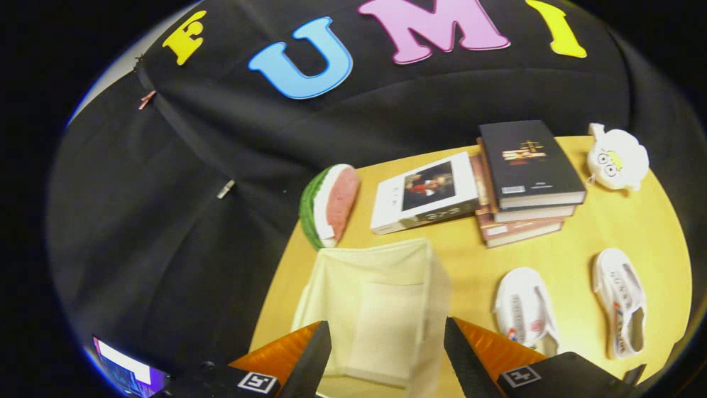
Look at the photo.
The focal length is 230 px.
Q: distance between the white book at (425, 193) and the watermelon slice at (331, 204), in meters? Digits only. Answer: 0.241
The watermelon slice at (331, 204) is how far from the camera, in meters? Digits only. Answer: 0.601
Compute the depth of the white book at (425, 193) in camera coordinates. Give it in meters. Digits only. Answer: 0.502
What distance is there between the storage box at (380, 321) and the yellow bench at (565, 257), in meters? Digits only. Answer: 0.392
